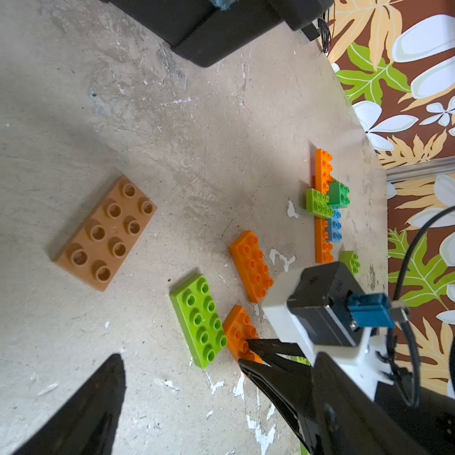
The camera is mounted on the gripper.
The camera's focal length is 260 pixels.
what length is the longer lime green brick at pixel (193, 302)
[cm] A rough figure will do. 6
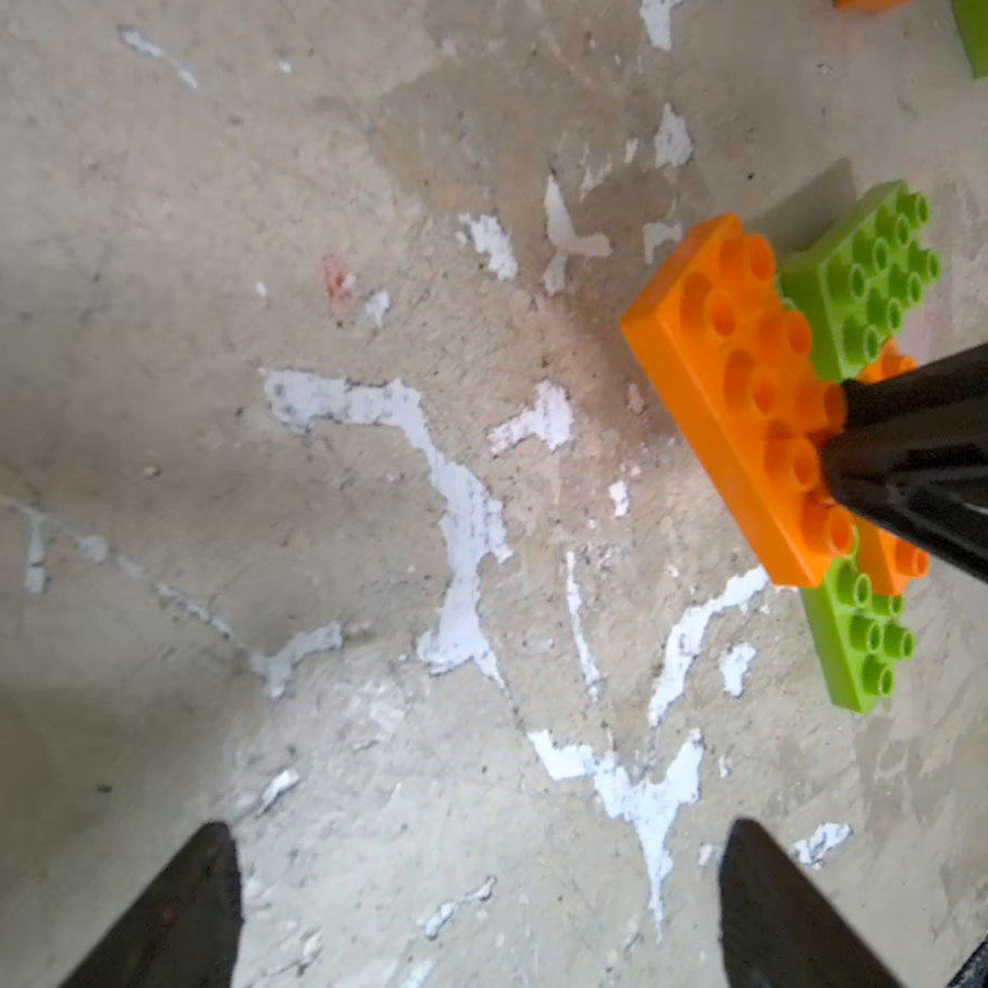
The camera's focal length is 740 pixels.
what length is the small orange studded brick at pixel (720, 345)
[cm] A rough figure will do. 6
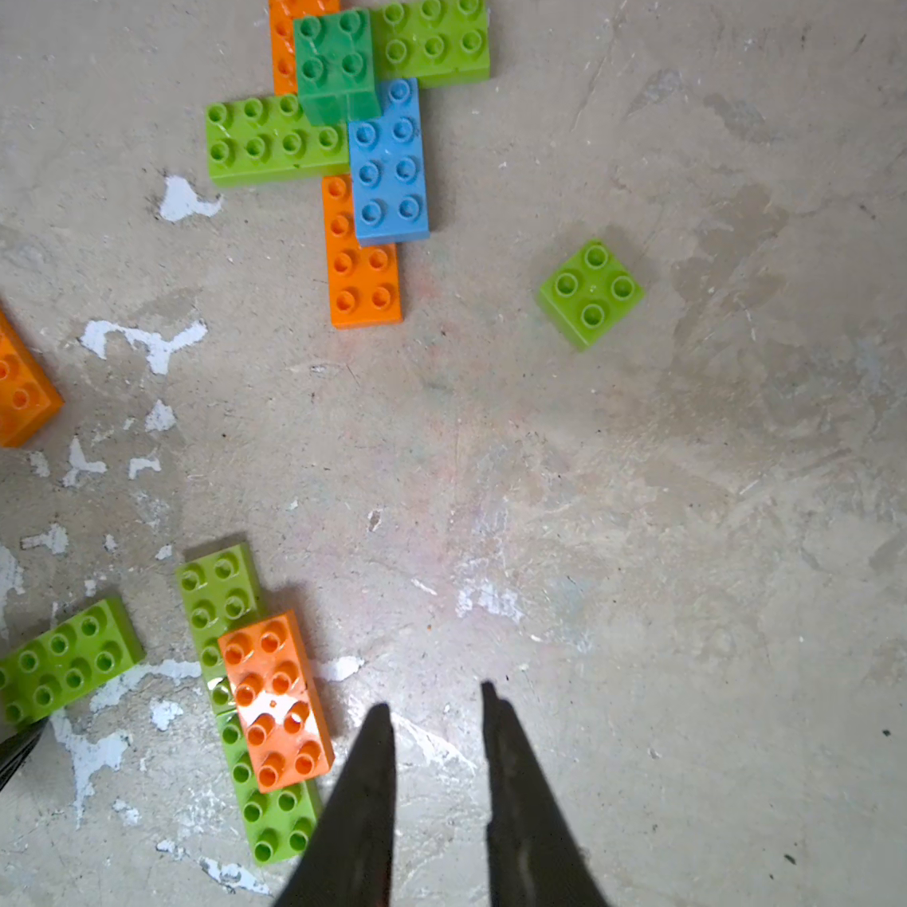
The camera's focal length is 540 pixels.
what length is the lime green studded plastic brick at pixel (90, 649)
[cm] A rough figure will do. 7
